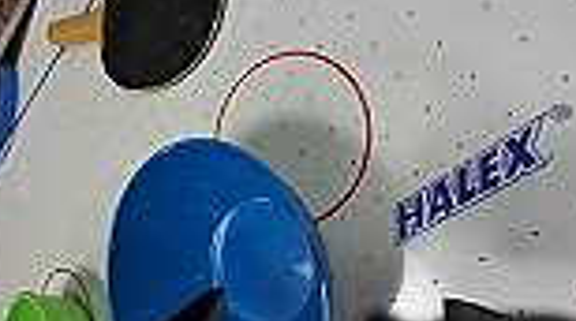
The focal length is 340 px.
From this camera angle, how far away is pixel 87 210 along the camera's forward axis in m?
0.359

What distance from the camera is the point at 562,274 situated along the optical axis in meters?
0.147

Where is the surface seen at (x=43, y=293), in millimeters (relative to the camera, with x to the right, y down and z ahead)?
(-296, 161, 406)

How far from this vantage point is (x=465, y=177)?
0.169 metres

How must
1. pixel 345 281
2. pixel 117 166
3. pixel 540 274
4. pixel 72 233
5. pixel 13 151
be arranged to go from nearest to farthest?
1. pixel 540 274
2. pixel 345 281
3. pixel 117 166
4. pixel 72 233
5. pixel 13 151

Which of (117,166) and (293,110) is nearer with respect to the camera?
(293,110)

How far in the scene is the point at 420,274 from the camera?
0.178 metres

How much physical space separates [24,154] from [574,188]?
1.869 feet

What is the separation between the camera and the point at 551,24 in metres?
0.151

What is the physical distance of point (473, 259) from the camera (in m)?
0.166

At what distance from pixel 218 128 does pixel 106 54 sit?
0.164 meters

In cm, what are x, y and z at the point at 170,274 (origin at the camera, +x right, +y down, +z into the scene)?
(-8.3, 8.0, 23.8)

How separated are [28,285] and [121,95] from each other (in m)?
0.295

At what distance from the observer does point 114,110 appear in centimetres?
34.0

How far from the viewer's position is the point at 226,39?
0.855 feet

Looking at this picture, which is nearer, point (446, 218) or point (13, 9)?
point (446, 218)

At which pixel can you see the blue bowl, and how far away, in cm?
[218, 244], 24.9 cm

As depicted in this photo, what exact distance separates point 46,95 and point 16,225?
187 mm
